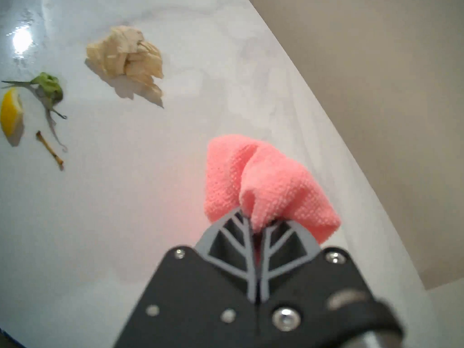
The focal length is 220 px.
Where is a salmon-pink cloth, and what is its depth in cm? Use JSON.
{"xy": [266, 184], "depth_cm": 10.3}
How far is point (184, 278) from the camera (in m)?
0.063
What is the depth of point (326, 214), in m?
0.111
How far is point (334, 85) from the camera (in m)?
0.800
